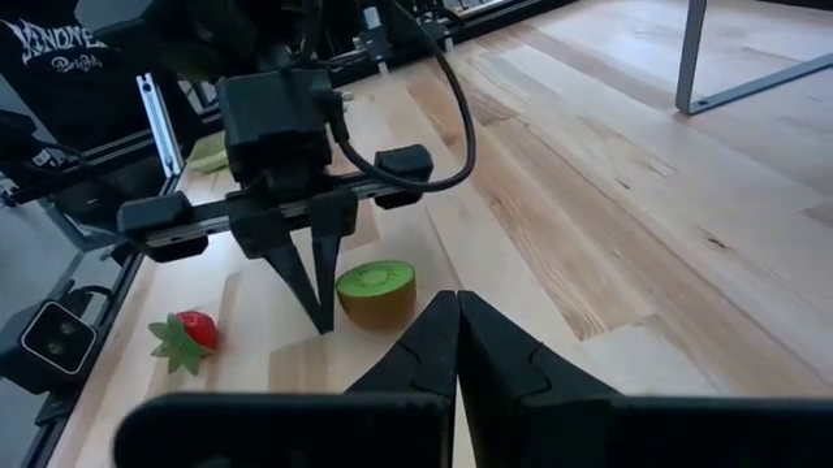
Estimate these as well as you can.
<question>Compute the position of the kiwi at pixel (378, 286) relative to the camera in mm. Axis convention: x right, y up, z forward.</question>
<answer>-22, -29, 241</answer>
